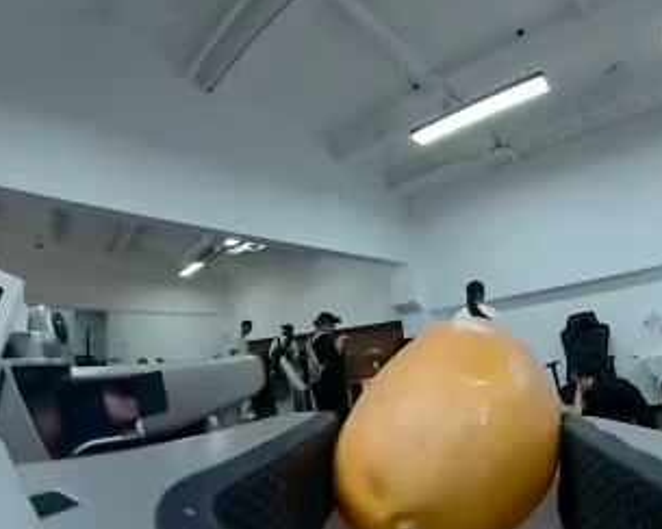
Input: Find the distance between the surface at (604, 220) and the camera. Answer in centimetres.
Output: 280.8 centimetres
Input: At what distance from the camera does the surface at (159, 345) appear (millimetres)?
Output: 7793 millimetres
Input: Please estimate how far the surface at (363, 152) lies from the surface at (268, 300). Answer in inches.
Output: 191.8 inches
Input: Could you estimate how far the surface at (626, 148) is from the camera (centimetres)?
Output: 259.3 centimetres
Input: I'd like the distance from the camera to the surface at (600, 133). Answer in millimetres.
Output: 2841 millimetres
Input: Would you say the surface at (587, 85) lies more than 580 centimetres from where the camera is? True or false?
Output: False
